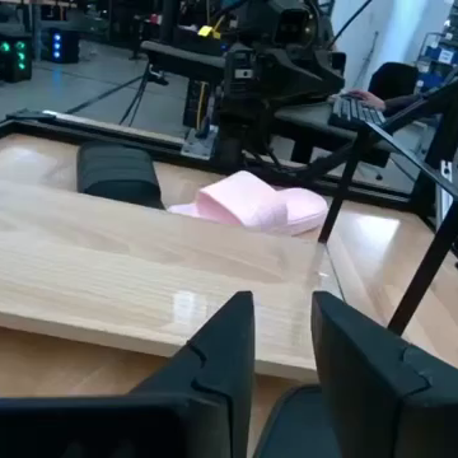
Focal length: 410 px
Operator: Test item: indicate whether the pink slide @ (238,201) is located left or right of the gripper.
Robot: left
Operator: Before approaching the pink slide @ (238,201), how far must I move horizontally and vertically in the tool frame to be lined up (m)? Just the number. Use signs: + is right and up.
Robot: (-0.018, -0.077)
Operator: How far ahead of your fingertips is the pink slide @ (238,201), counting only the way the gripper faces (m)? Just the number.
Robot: 0.380
